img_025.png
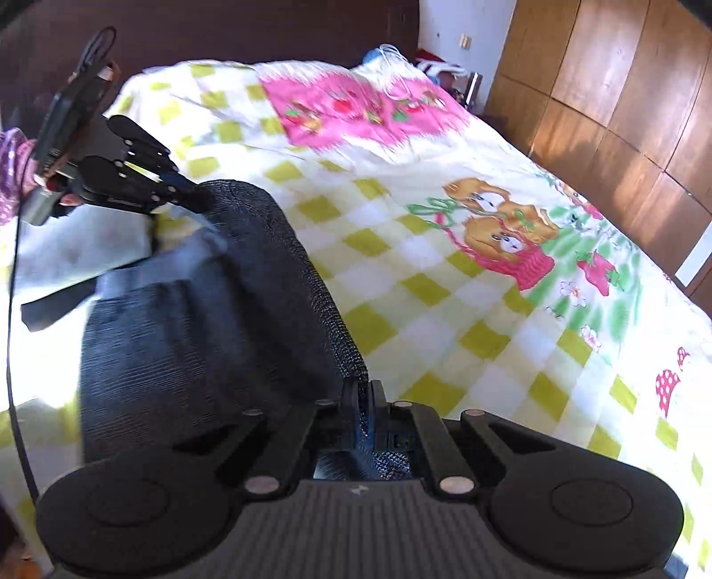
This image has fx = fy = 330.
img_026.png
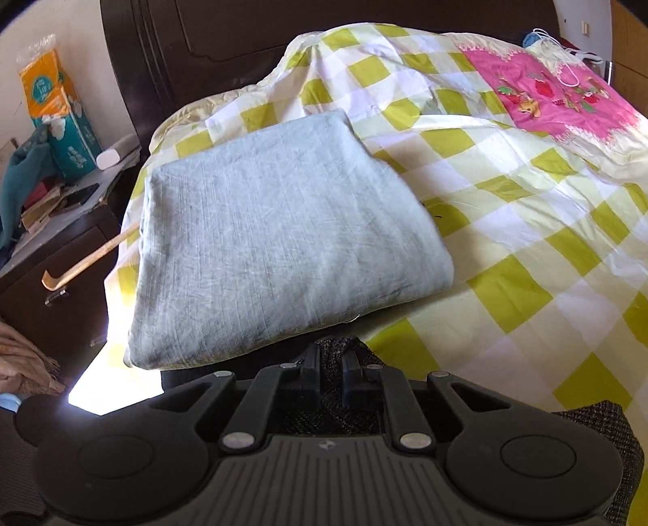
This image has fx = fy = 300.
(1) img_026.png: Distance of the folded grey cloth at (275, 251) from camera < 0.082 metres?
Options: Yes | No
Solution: No
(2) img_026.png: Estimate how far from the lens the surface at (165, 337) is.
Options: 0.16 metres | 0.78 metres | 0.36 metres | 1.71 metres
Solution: 0.16 metres
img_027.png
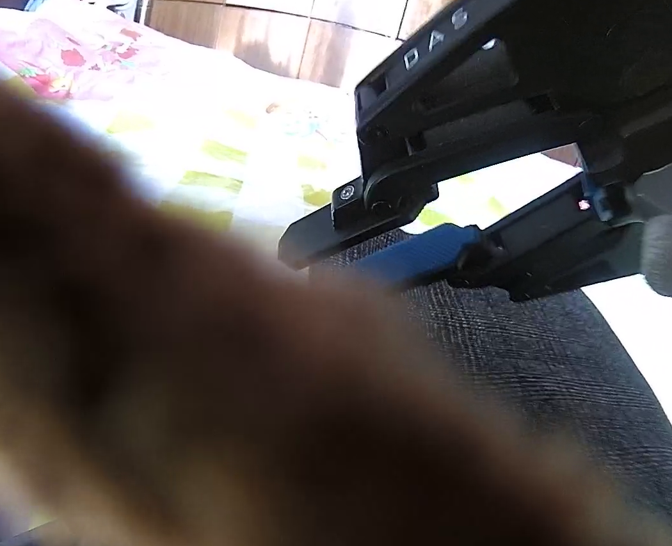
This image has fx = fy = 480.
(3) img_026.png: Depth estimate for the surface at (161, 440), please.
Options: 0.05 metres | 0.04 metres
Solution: 0.05 metres
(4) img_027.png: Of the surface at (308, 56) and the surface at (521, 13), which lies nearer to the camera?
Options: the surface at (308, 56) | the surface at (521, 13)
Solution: the surface at (521, 13)
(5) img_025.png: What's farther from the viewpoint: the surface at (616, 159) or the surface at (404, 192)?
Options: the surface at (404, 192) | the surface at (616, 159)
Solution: the surface at (616, 159)
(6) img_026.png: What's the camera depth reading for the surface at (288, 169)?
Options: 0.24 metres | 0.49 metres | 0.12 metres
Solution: 0.24 metres
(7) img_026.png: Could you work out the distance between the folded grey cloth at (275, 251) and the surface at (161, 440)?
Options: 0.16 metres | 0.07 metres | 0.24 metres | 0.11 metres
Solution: 0.16 metres
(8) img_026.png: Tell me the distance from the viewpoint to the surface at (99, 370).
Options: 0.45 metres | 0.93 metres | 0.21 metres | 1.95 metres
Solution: 0.21 metres
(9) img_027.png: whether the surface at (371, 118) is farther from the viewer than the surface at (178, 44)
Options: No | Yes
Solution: No
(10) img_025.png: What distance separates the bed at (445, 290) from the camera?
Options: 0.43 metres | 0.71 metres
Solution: 0.43 metres
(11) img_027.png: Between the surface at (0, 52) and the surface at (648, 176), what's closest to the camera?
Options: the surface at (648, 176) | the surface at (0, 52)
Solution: the surface at (648, 176)
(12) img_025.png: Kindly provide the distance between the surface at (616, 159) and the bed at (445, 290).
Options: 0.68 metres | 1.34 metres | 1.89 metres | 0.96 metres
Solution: 1.89 metres
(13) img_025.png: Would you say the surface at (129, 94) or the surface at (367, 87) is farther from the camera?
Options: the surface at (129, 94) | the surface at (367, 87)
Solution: the surface at (367, 87)
